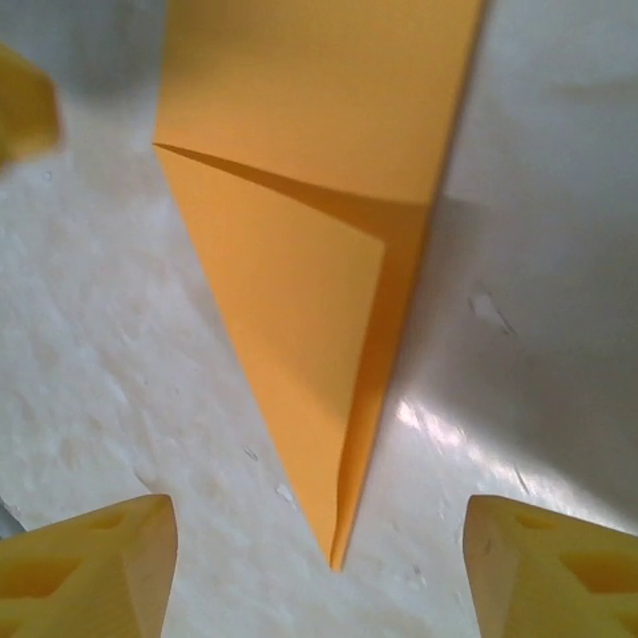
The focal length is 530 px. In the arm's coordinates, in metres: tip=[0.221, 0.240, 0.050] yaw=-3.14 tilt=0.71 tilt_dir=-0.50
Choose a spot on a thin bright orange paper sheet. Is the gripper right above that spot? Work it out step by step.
Thin bright orange paper sheet: pixel (307, 112)
Spot straight below the gripper: (420, 453)
Error right in the picture ≈ -0.032 m
Error up in the picture ≈ 0.083 m
Picture right, in the arm's axes = (cos(yaw), sin(yaw)) = (cos(-3.14), sin(-3.14)) = (-1.000, -0.002)
Picture up, in the arm's axes = (-sin(yaw), cos(yaw)) = (0.002, -1.000)
Move = error right × picture right + error up × picture up = -0.032 × (-1.000, -0.002) + 0.083 × (0.002, -1.000) = (0.032, -0.083) m
Goal = tip + move = (0.221, 0.240) + (0.032, -0.083) = (0.253, 0.157) m
Distance to move = √(0.032² + (-0.083)²) = 0.089 m
Lined up (within 0.02 m)? 0.089 ≥ 0.02, so no
